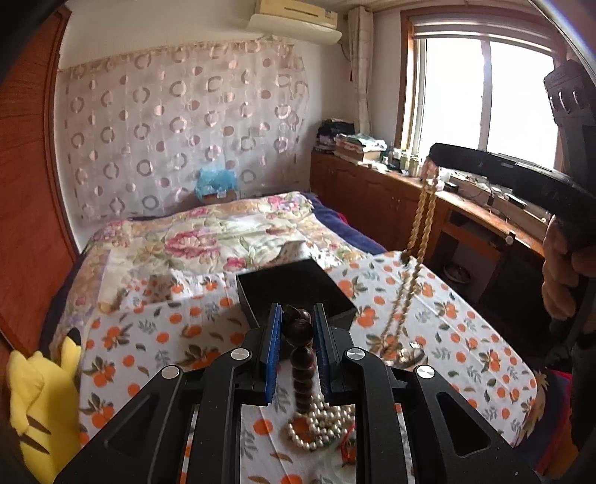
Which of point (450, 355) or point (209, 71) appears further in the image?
point (209, 71)

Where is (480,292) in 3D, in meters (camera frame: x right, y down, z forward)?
(1.353, 0.292, 1.281)

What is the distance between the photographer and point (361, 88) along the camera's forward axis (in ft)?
5.507

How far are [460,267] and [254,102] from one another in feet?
7.160

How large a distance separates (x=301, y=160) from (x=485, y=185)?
170.8cm

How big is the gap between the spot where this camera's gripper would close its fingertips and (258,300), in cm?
23.0

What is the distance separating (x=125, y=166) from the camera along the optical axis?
4.670ft

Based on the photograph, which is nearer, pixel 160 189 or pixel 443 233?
pixel 443 233

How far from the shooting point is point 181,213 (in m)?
1.272

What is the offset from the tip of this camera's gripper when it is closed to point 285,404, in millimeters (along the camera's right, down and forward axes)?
(-14, 140, 93)

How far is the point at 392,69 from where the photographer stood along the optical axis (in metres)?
1.444

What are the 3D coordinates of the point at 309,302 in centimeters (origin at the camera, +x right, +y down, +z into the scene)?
(1.9, 7.8, 35.9)

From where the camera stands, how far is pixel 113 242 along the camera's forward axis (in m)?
0.925

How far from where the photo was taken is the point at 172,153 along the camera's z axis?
5.248 feet

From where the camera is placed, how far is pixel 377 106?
175.5 centimetres

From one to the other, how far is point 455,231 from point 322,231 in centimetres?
80.6

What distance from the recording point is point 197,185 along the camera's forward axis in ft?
6.102

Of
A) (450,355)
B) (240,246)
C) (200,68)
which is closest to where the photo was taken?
(450,355)

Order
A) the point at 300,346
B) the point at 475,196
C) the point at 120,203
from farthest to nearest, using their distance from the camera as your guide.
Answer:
the point at 120,203, the point at 475,196, the point at 300,346

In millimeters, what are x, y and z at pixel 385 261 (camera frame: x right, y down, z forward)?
(194, 17, 480)

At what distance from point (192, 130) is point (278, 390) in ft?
6.576

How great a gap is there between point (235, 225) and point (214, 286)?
0.529m

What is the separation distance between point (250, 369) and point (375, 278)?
15.54 inches

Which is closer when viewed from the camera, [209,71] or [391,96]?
[209,71]

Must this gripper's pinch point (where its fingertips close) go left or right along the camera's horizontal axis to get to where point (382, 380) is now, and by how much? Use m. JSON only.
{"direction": "right", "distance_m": 0.027}

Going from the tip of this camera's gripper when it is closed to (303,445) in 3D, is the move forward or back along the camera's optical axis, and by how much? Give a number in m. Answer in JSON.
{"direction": "forward", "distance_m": 0.047}

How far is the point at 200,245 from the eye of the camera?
1.016 metres
